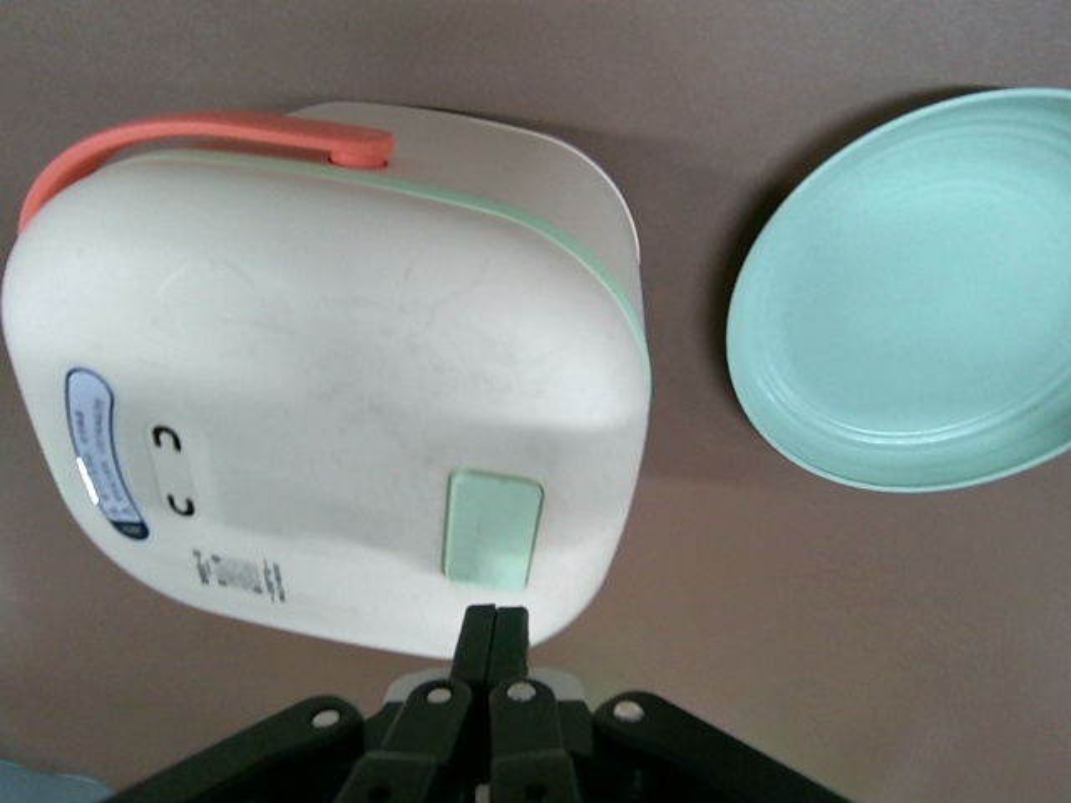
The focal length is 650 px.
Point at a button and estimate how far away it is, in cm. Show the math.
Position in the image: (492, 509)
Edge pixels: (447, 524), (533, 538)
Size in pixels = √((533 - 447)² + (538 - 524)²) = 87 px
True size ≈ 2.5 cm
Distance = focal length · true size / size in pixels = 650 · 2.5 / 87 = 18.7 cm
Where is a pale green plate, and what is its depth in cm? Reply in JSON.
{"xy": [901, 308], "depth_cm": 31.5}
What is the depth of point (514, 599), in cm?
19.9
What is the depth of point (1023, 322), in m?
0.310
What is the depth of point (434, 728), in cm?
9.9
